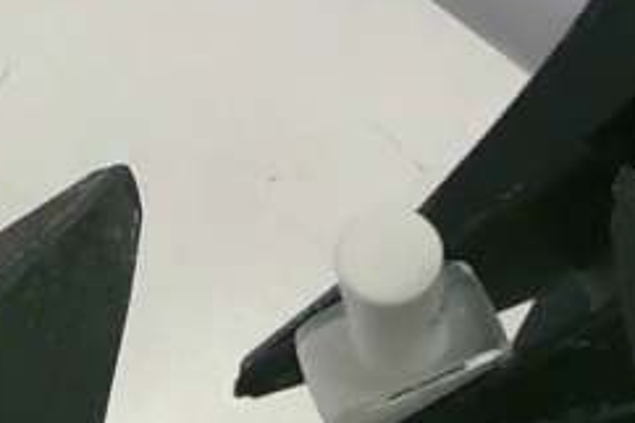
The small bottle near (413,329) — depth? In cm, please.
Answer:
About 16.6 cm
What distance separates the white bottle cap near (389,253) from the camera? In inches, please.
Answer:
About 6.3 in
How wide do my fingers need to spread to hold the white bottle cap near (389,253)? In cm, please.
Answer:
About 1.6 cm
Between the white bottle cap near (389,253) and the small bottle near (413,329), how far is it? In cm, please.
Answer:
About 1.5 cm
